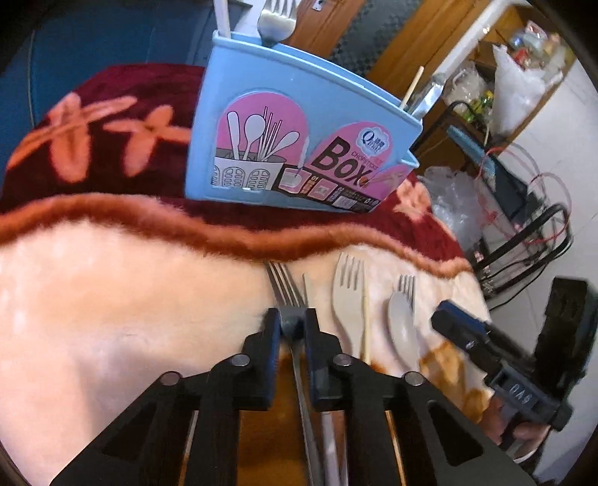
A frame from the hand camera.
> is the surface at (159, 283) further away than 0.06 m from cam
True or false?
True.
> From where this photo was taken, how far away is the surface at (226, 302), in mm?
About 117 mm.
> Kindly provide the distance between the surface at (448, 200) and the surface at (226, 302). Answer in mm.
About 522 mm.
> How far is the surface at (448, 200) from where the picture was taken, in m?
About 0.43 m.
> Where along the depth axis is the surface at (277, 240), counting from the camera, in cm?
About 15 cm.
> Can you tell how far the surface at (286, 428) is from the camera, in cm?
About 9 cm.
